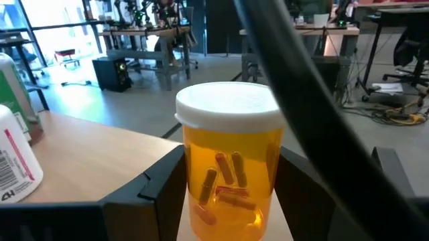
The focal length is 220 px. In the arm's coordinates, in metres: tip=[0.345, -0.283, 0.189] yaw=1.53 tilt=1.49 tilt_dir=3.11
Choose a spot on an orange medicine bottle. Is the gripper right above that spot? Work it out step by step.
Orange medicine bottle: pixel (230, 166)
Going straight down, the gripper lands at: (234, 155)
Offset right in the picture ≈ -0.004 m
Offset up in the picture ≈ -0.028 m
Picture right, in the arm's axes = (cos(yaw), sin(yaw)) = (cos(1.53), sin(1.53)) = (0.041, 0.999)
Picture up, in the arm's axes = (-sin(yaw), cos(yaw)) = (-0.999, 0.041)
Move = offset right · picture right + offset up · picture up = -0.004 · (0.041, 0.999) + (-0.028) · (-0.999, 0.041) = (0.028, -0.005) m
New position = tip + move = (0.345, -0.283) + (0.028, -0.005) = (0.373, -0.288) m
Length of the move = √(0.028² + (-0.005)²) = 0.028 m
Lined up (within 0.02 m)? 0.028 ≥ 0.02, so no
